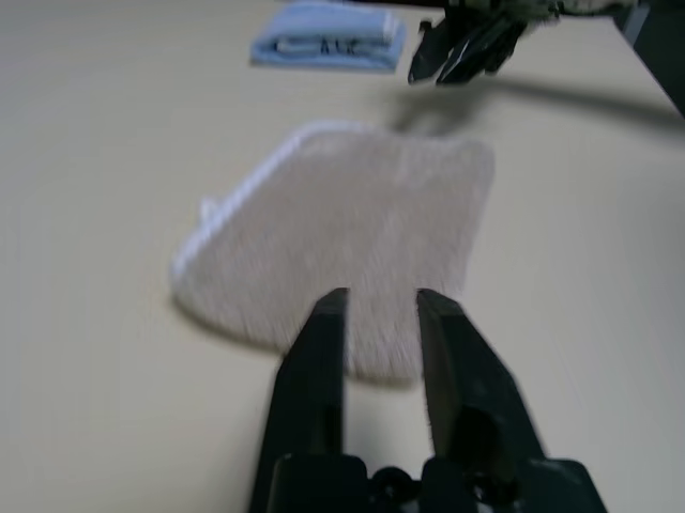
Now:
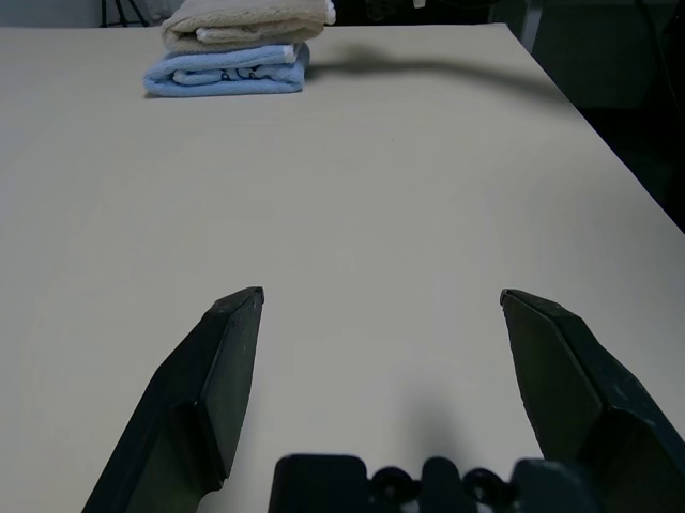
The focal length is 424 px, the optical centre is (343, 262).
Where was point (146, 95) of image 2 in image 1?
[251, 60]
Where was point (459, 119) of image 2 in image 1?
[554, 112]
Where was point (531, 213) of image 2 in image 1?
[623, 212]
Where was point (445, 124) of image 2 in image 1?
[539, 116]
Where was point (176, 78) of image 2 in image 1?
[279, 48]
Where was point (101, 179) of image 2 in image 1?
[209, 134]
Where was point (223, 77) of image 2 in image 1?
[322, 50]
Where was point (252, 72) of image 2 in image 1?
[350, 47]
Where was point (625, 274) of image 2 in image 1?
out of view
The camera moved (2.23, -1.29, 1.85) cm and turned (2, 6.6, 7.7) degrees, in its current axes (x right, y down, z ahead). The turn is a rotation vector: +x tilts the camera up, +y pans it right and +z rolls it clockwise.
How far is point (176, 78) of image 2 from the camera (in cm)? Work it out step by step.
Same point in image 1: (279, 48)
Lens distortion: small
With the camera's turn undone = (279, 48) rotated by (-2, -6.6, -7.7) degrees = (202, 74)
Parallax in x = 202 - 176 = 26 px
Pixels from centre = 202 - 343 = -141 px
Depth = (focal length · move right - pixels from centre · move ahead) / parallax = (424 · 2.23 - (-141) · 1.85) / 26 = (945.52 - (-260.85)) / 26 = 1206.37 / 26 = 46.4 cm
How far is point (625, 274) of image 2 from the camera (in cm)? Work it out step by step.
Same point in image 1: out of view, so can't triangulate
Estimated depth ≈ 24.3 cm
